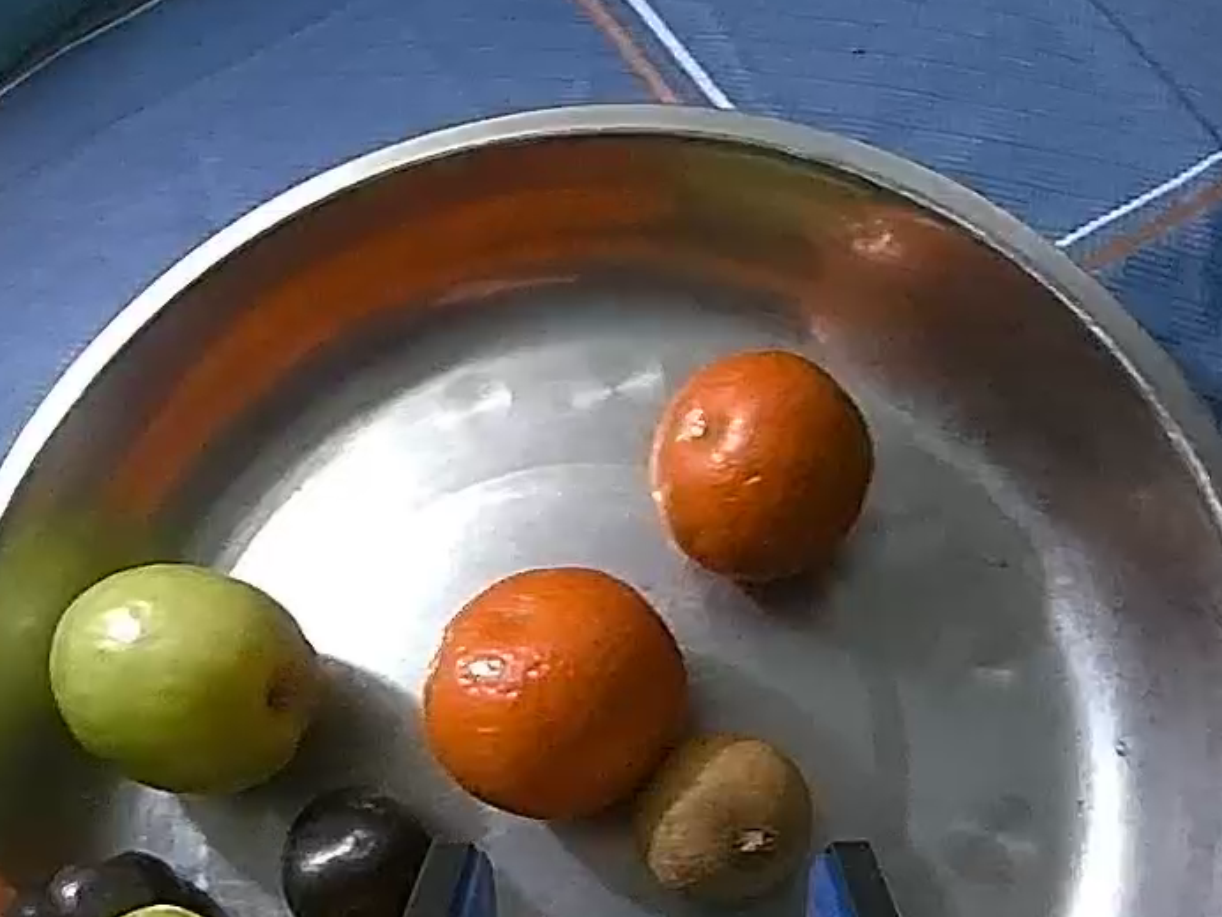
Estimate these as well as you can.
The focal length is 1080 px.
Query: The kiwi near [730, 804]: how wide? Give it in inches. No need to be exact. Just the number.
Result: 1
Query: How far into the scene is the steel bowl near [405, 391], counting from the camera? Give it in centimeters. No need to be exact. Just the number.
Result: 21
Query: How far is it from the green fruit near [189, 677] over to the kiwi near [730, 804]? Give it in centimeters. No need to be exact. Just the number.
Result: 8
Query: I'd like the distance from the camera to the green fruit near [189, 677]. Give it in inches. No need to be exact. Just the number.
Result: 6
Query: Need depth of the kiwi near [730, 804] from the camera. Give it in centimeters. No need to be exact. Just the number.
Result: 15
